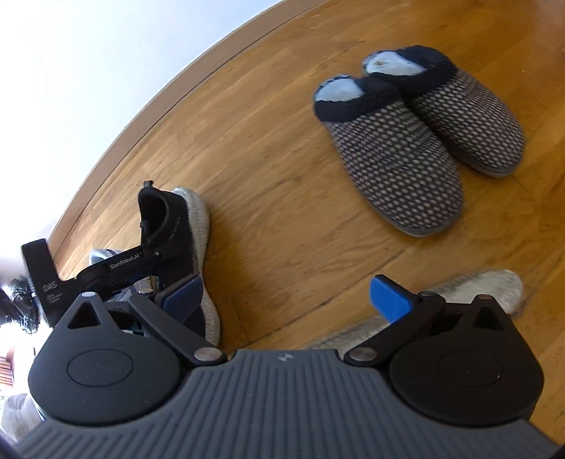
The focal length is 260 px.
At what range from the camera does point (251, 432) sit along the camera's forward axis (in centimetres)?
3.5

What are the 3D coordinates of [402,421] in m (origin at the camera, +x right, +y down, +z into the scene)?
(0.021, 0.036, 0.035)

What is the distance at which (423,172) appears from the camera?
220 mm

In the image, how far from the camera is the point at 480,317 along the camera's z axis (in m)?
0.07

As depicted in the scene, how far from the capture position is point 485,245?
20.9cm

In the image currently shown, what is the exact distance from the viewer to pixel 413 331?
0.07 m

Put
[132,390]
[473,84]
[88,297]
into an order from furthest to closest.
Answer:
1. [473,84]
2. [88,297]
3. [132,390]

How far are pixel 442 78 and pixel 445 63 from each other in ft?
0.08

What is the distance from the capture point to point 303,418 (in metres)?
0.04

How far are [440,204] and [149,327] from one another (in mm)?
240

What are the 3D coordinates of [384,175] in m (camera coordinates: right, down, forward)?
(0.093, -0.047, 0.239)

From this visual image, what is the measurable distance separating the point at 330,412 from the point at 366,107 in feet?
0.87

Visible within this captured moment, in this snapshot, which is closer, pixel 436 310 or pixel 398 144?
pixel 436 310

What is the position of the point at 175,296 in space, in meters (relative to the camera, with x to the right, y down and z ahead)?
(-0.049, 0.031, 0.104)

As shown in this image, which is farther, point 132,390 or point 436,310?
point 436,310

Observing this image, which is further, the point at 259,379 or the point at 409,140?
the point at 409,140

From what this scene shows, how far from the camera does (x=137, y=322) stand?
0.257ft

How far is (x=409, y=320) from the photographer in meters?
0.07

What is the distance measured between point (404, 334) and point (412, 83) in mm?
270

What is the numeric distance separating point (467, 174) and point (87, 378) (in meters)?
0.33

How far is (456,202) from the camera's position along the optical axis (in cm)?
21.4

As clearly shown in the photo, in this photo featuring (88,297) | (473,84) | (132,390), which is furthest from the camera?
(473,84)
